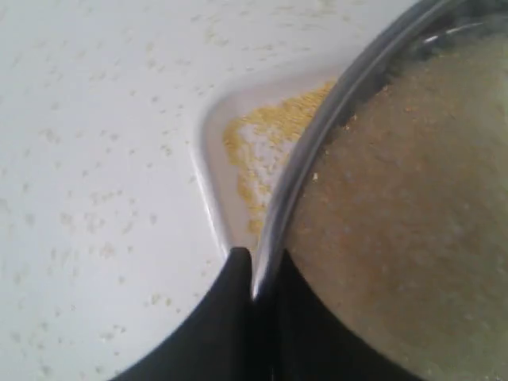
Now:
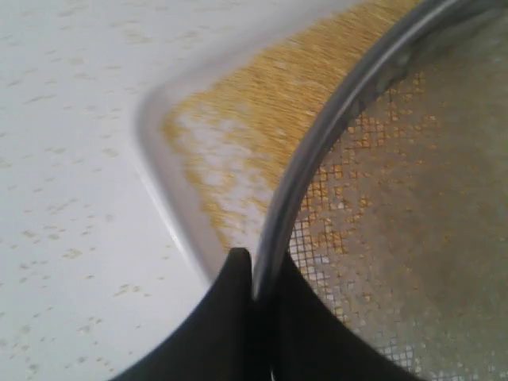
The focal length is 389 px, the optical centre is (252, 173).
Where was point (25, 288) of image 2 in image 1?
[49, 282]
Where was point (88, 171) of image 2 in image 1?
[139, 168]
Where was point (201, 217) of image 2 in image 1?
[247, 234]
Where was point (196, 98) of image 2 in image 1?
[263, 112]
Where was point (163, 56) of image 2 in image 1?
[237, 64]
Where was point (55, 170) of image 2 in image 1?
[104, 161]
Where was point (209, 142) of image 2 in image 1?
[269, 158]
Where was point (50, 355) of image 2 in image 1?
[63, 359]
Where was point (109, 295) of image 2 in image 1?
[138, 302]
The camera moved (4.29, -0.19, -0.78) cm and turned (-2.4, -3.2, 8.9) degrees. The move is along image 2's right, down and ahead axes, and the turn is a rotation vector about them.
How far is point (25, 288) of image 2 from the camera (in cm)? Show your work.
Match in image 1: (49, 282)
Lens distortion: small
Corrected for the turn = (49, 282) rotated by (2.4, 3.2, -8.9) degrees = (95, 289)
Disparity in x = 95 - 25 = 70 px
Pixels from centre = 95 - 252 = -157 px
Depth = (focal length * move right - pixels from centre * move ahead) / disparity = (389 * 4.29 - (-157) * (-0.78)) / 70 = (1668.81 - 122.46) / 70 = 1546.35 / 70 = 22.1 cm
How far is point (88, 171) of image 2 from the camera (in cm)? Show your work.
Match in image 1: (139, 168)
Lens distortion: small
Corrected for the turn = (139, 168) rotated by (2.4, 3.2, -8.9) degrees = (161, 168)
Disparity in x = 161 - 88 = 73 px
Pixels from centre = 161 - 252 = -91 px
Depth = (focal length * move right - pixels from centre * move ahead) / disparity = (389 * 4.29 - (-91) * (-0.78)) / 73 = (1668.81 - 70.98) / 73 = 1597.83 / 73 = 21.9 cm
